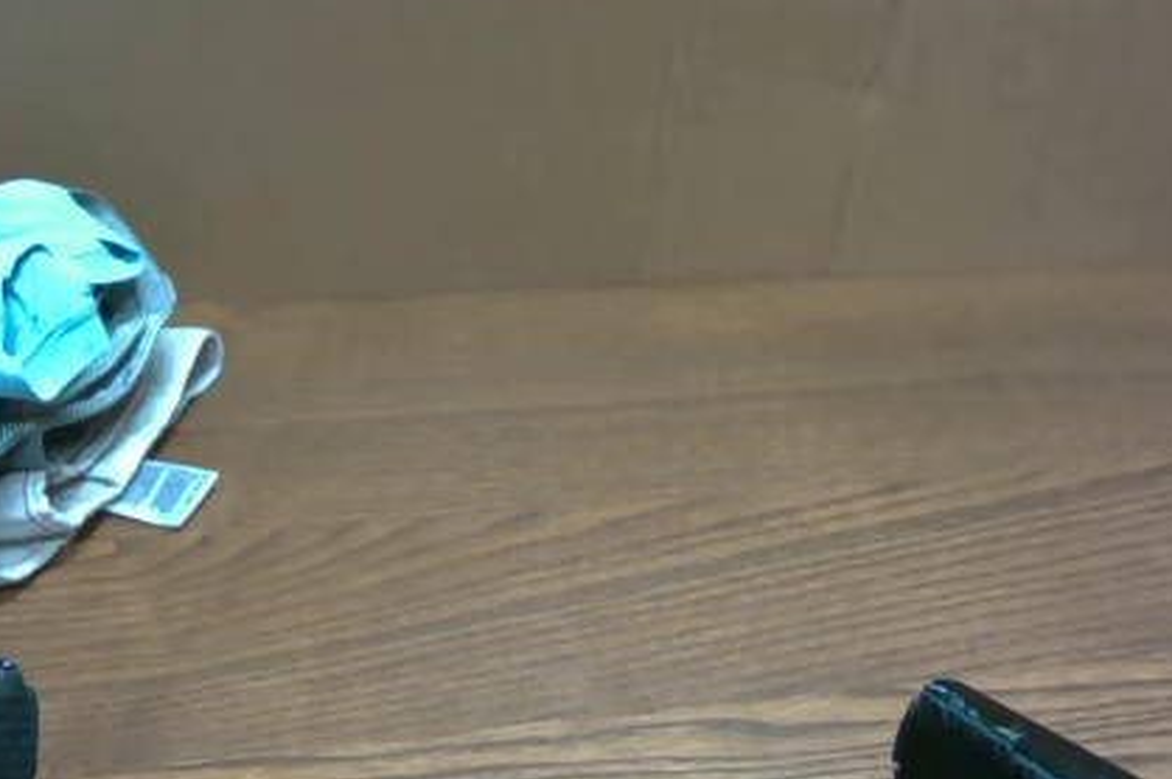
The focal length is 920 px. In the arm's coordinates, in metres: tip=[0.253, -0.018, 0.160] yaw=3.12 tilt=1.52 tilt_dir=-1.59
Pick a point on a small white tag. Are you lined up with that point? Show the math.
Small white tag: at (164, 497)
Where the gripper would land, going straight down: below the image
Gap right in the image ≈ -0.134 m
Gap up in the image ≈ 0.268 m
Image right, in the arm's axes = (cos(yaw), sin(yaw)) = (cos(3.12), sin(3.12)) = (-1.000, 0.022)
Image up, in the arm's axes = (-sin(yaw), cos(yaw)) = (-0.022, -1.000)
Move = gap right × image right + gap up × image up = -0.134 × (-1.000, 0.022) + 0.268 × (-0.022, -1.000) = (0.128, -0.271) m
Target = tip + move = (0.253, -0.018) + (0.128, -0.271) = (0.381, -0.289) m
Length of the move = √(0.128² + (-0.271)²) = 0.300 m
Lined up (within 0.02 m)? 0.300 ≥ 0.02, so no
